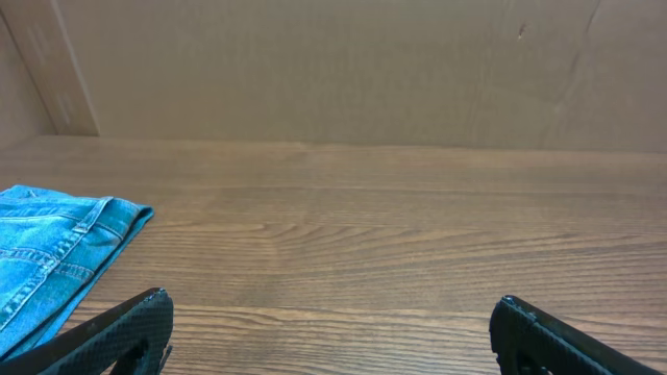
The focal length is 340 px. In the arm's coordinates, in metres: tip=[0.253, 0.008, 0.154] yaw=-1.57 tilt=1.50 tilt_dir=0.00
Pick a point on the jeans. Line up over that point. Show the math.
Jeans: at (66, 232)
Where the gripper would land: below the image
Error right in the image ≈ -0.248 m
Error up in the image ≈ 0.185 m
Image right, in the arm's axes = (cos(yaw), sin(yaw)) = (cos(-1.57), sin(-1.57)) = (0.001, -1.000)
Image up, in the arm's axes = (-sin(yaw), cos(yaw)) = (1.000, 0.001)
Move = error right × image right + error up × image up = -0.248 × (0.001, -1.000) + 0.185 × (1.000, 0.001) = (0.185, 0.248) m
Goal = tip + move = (0.253, 0.008) + (0.185, 0.248) = (0.438, 0.256) m
Distance to move = √(0.185² + 0.248²) = 0.309 m
Already lined up (within 0.02 m)? 0.309 ≥ 0.02, so no
